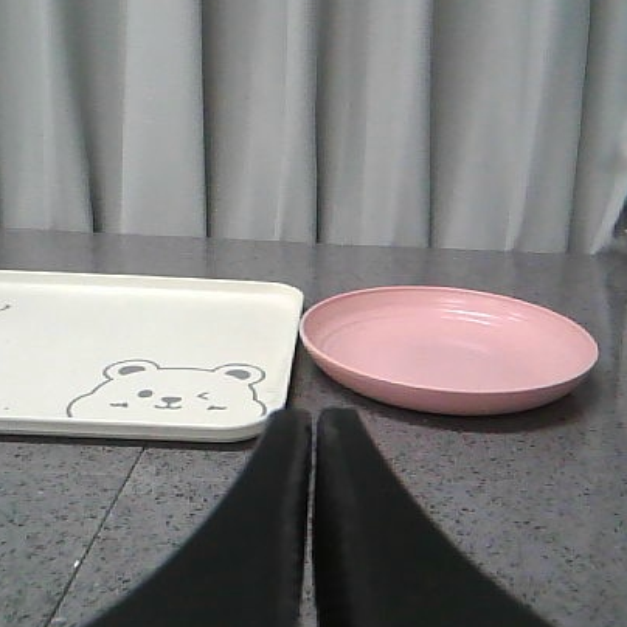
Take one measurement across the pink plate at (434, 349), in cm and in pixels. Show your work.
Physical span ≈ 18.9 cm
Endpoints: (301, 337), (593, 364)
Span in pixels = √((593 - 301)² + (364 - 337)²) = 293 px
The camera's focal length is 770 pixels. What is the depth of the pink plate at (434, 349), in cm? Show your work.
Distance = focal length · physical span / span in pixels = 770 · 18.9 / 293 = 49.7 cm
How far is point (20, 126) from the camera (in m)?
0.89
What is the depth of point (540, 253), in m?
0.87
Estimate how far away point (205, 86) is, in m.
0.85
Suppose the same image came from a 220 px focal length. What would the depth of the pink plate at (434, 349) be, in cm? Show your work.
Distance = focal length · physical span / span in pixels = 220 · 18.9 / 293 = 14.2 cm
